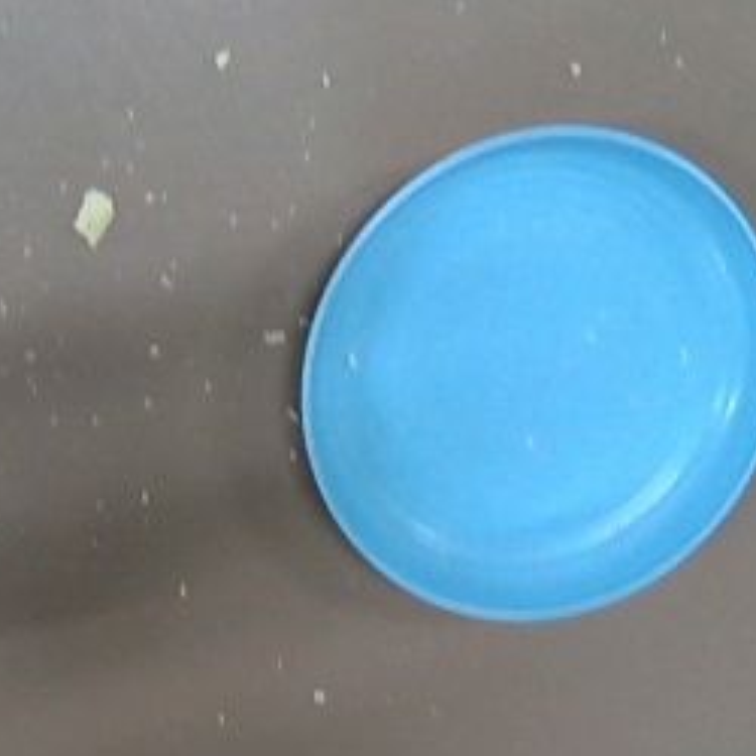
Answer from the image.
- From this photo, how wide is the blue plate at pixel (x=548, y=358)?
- about 19.9 centimetres
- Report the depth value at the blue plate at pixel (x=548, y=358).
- about 48.0 centimetres
